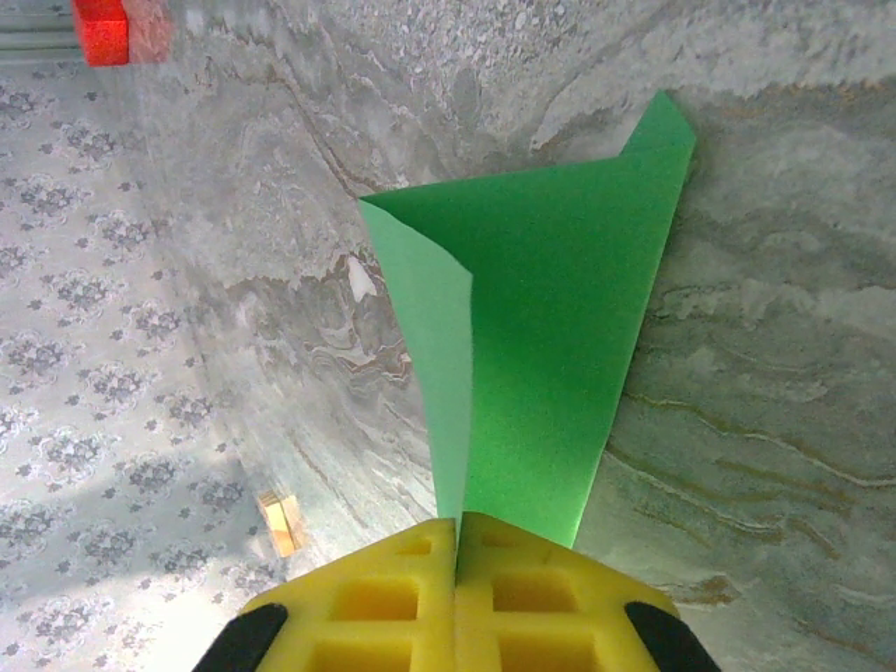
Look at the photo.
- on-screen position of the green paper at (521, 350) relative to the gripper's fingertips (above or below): above
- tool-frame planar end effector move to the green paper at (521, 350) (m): right by 0.013 / up by 0.025
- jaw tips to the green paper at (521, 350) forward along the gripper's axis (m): 0.024
